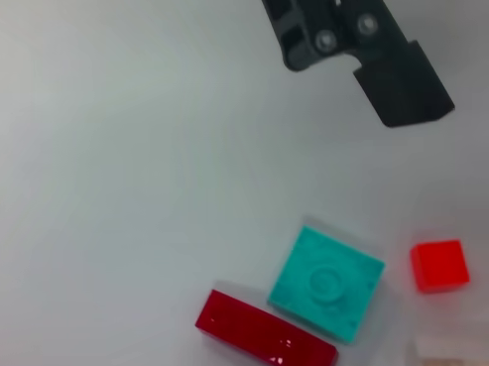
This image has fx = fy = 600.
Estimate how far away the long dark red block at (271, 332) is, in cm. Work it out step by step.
True size ≈ 1.5 cm
Opposite edges: (258, 358), (279, 318)
Size in the image = √((279 − 258)² + (358 − 318)²) = 45 px
Distance from the camera = focal length × true size / size in the image = 600 × 1.5 / 45 = 20.0 cm
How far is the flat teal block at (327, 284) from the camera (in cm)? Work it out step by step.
True size ≈ 3.2 cm
Opposite edges: (284, 264), (368, 304)
Size in the image = √((368 − 284)² + (304 − 264)²) = 93 px
Distance from the camera = focal length × true size / size in the image = 600 × 3.2 / 93 = 20.6 cm
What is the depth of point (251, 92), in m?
0.258
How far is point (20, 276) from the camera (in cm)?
23.6
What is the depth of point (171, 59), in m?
0.268
